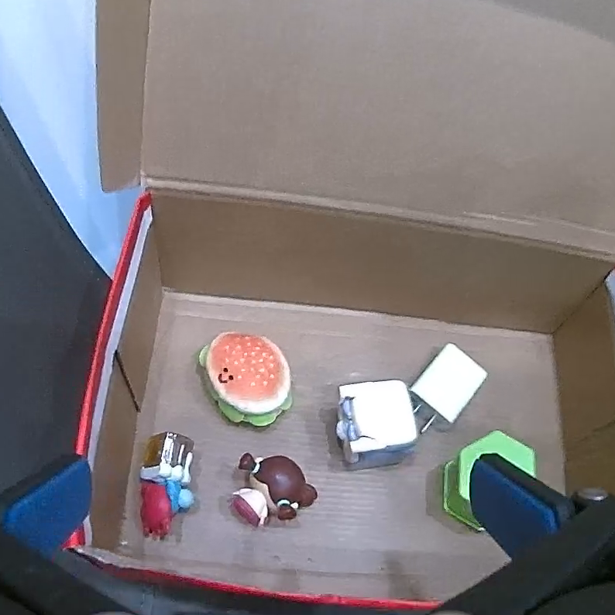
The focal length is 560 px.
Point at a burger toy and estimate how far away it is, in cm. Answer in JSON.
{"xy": [243, 368], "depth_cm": 34.3}
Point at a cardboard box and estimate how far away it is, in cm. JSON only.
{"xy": [415, 78], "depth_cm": 26.0}
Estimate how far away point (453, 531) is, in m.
0.33
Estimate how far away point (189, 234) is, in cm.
33.1
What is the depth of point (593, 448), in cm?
31.4
